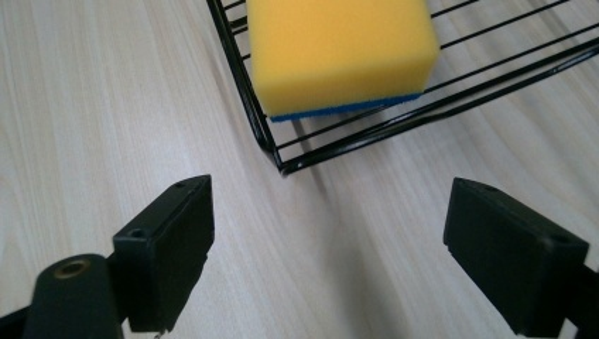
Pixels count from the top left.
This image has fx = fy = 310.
Operator: Camera-to-surface at (110, 137) range? In centimeters, please. A rough figure will do.
Robot: 19cm
Operator: is the surface at (492, 254) more distant from the lens than the surface at (65, 212)
Answer yes or no.
Robot: No
Operator: Are the camera and the surface at (222, 144) more than 7.9cm apart? Answer yes or no.
Robot: Yes
Operator: Please report the distance between the lens and the surface at (517, 246). In centimeters, please. A rough figure will do.
Robot: 6cm
Operator: Estimate the depth separation of the surface at (141, 164) relative to the surface at (190, 257). In centimeters, please. A rough figure will do.
Robot: 11cm
